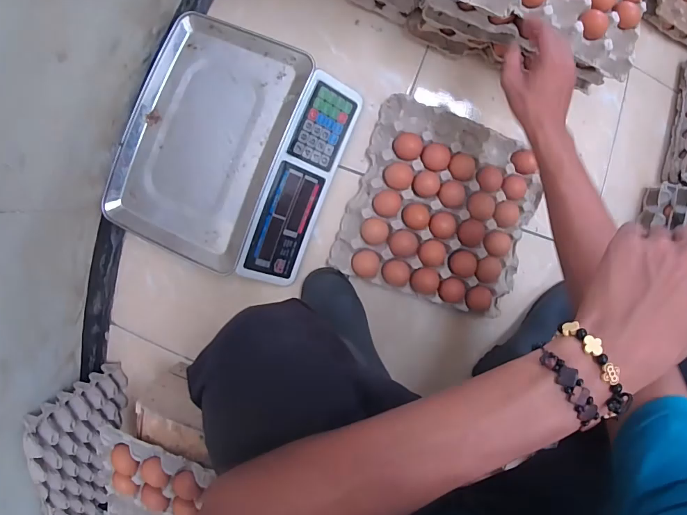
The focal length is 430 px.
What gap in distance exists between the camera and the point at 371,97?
660 mm

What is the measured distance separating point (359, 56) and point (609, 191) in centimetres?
53.0

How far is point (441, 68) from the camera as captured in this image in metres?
0.66

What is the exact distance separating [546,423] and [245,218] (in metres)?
0.47

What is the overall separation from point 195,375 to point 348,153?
18.38 inches

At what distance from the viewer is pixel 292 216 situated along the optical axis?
0.64m

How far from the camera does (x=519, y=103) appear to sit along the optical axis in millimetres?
410

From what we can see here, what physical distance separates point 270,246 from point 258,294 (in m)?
0.10

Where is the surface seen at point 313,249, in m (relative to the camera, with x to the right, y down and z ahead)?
(-0.048, -0.012, 0.685)

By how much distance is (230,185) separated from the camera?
577mm

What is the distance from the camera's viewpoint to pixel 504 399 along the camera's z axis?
0.644 ft

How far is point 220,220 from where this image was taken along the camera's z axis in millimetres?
583

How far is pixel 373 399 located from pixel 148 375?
60.5 cm

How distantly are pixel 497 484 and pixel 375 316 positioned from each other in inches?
12.45

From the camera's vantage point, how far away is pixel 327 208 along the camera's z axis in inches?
26.56

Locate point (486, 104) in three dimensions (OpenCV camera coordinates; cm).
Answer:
(24.2, -26.4, 67.2)

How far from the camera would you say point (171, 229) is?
22.72 inches

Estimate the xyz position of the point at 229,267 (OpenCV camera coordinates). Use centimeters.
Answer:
(-16.1, 1.7, 58.4)
